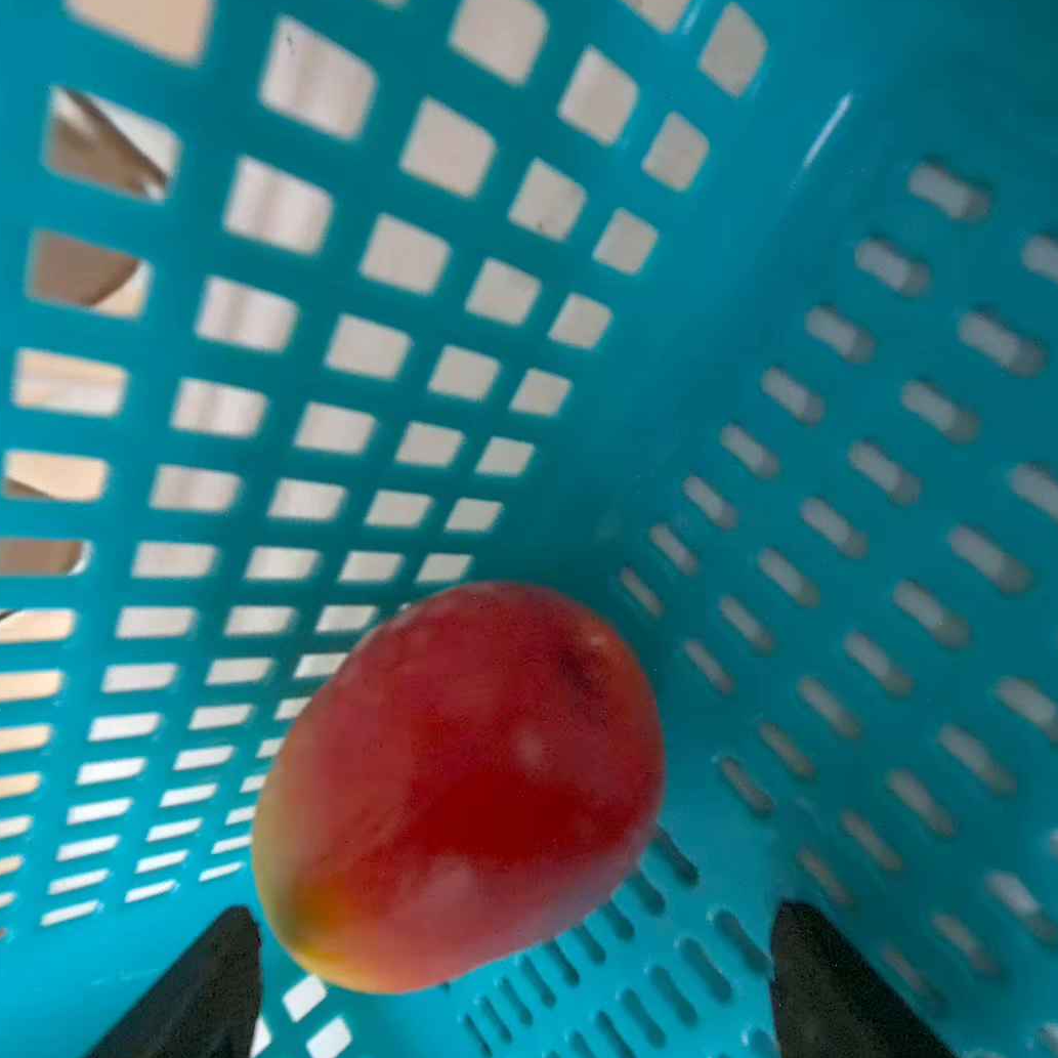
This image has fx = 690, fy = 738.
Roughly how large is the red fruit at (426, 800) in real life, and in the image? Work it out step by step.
Real size ≈ 5.6 cm
Edges: (257, 885), (650, 688)
Size in pixels = √((650 − 257)² + (885 − 688)²) = 440 px
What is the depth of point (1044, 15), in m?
0.07
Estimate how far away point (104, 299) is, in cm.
6.7
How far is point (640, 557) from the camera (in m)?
0.11
